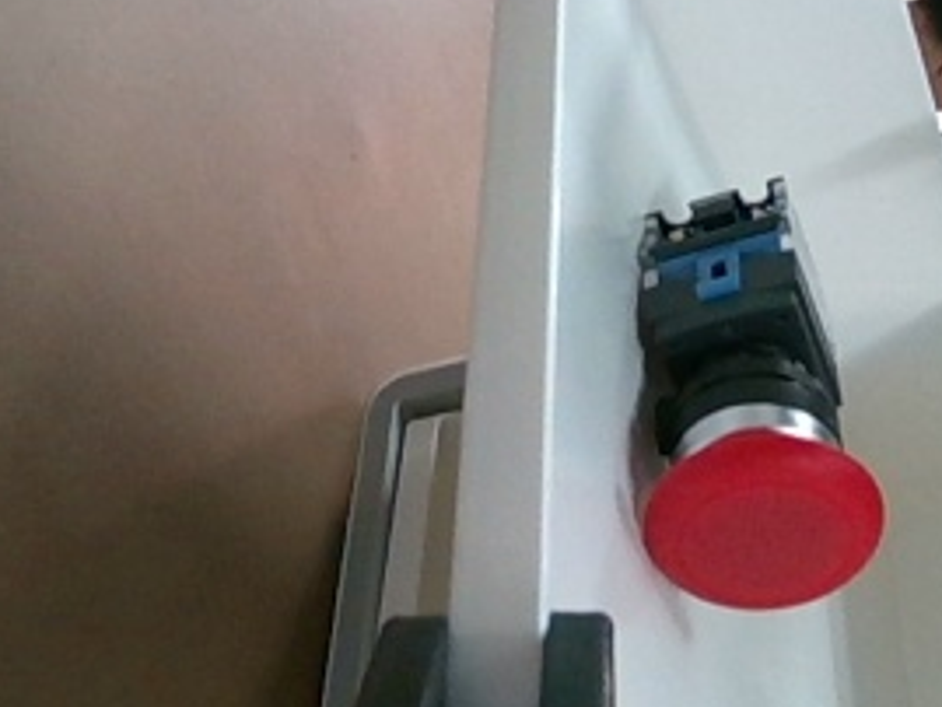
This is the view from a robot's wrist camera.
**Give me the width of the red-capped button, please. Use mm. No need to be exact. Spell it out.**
thirty-nine millimetres

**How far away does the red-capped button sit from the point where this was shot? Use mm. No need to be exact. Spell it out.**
two hundred fifteen millimetres

